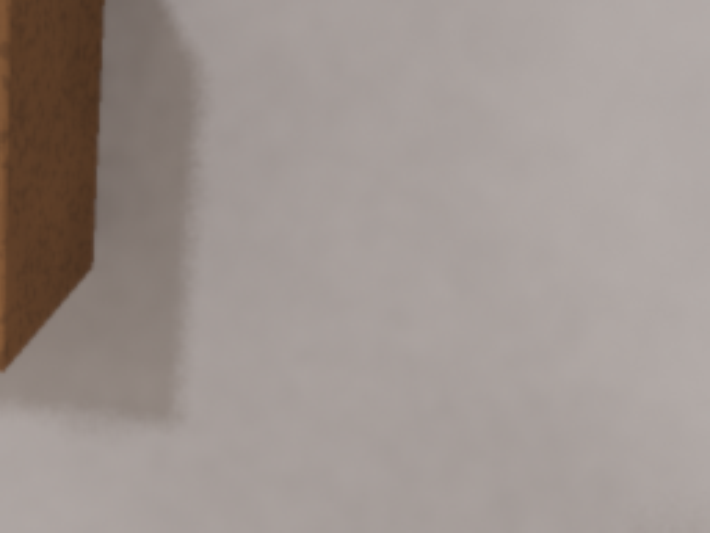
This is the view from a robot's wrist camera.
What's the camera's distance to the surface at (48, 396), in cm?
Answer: 37.8 centimetres
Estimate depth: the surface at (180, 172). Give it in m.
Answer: 0.357 metres
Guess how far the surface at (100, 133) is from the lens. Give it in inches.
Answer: 13.9 inches
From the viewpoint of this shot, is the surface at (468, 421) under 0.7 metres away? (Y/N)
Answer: Y
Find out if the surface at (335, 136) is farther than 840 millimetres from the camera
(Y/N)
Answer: N
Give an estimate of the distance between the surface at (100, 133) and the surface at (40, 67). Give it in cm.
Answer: 7.1 centimetres
